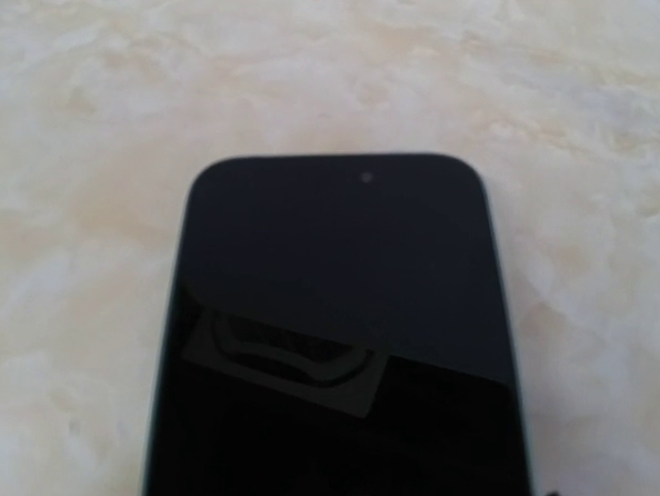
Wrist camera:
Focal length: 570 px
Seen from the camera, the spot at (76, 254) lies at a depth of 5 inches.
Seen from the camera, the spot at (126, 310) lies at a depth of 5 inches.
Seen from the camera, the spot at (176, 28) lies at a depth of 7 inches.
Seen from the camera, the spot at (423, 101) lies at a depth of 7 inches.
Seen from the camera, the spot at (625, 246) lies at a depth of 6 inches.
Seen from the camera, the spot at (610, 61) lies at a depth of 8 inches.
